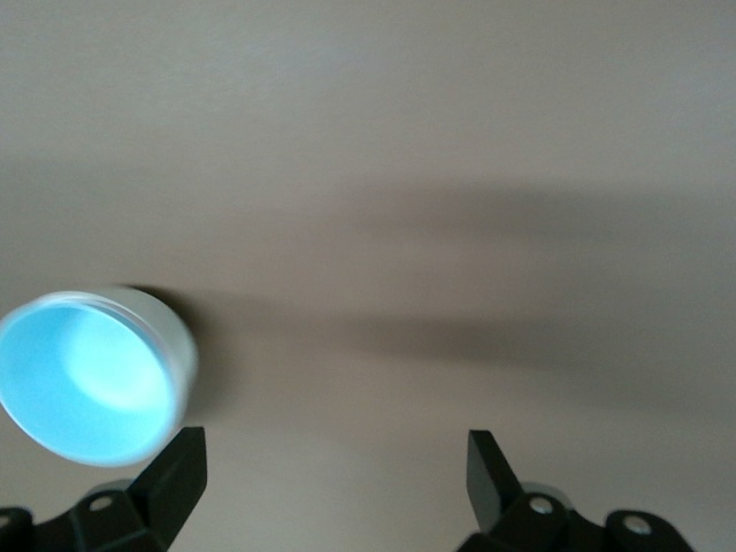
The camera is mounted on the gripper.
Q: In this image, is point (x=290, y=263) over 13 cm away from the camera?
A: yes
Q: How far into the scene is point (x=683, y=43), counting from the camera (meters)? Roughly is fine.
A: 0.25
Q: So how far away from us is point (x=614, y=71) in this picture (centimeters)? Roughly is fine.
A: 26
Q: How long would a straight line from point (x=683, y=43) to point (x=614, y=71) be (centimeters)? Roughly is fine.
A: 4
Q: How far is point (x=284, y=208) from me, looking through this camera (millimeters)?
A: 301
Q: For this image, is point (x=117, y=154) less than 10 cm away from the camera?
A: no
